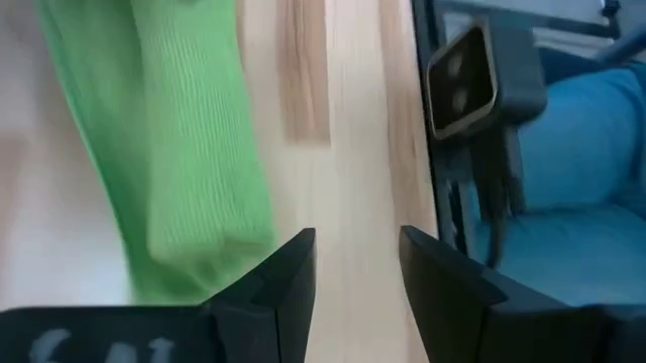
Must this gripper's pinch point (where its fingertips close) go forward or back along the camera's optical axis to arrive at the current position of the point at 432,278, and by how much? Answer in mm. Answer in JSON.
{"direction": "back", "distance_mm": 30}

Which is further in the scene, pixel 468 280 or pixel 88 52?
pixel 88 52

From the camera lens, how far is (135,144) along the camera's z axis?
0.139 meters

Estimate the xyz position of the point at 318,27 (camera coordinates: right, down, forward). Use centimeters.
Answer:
(-0.4, -8.9, 18.4)

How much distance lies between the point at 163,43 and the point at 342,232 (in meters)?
0.110

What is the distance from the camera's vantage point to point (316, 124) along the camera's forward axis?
0.171m

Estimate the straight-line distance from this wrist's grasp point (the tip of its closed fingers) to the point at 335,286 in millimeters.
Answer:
55

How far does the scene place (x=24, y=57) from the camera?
0.466 feet

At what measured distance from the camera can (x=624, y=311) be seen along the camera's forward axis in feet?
0.113

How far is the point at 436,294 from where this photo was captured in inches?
3.05

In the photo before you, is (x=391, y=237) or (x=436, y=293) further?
(x=391, y=237)

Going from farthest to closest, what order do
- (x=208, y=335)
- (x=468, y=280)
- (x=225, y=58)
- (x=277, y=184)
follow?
(x=277, y=184) > (x=225, y=58) > (x=468, y=280) > (x=208, y=335)

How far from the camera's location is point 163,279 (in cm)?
12.9

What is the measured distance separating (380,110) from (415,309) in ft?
0.390

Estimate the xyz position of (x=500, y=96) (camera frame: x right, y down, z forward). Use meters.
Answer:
(0.073, -0.037, 0.137)

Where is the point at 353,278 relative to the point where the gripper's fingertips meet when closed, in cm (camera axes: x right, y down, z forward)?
(0.3, 2.6, 4.9)

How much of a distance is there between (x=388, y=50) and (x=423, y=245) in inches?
5.61

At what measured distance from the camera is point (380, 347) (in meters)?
0.154

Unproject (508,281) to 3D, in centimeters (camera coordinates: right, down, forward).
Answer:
(3.8, 2.0, 6.7)

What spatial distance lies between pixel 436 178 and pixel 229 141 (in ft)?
0.376

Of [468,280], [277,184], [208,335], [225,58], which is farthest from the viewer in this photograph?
[277,184]

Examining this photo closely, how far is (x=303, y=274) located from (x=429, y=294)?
0.106 ft

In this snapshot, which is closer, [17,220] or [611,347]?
[611,347]

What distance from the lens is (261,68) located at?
0.557 feet

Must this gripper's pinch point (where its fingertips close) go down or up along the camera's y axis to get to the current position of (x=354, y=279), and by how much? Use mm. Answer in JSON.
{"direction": "down", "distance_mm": 27}

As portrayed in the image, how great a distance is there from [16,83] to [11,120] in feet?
0.056

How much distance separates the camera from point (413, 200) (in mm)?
176
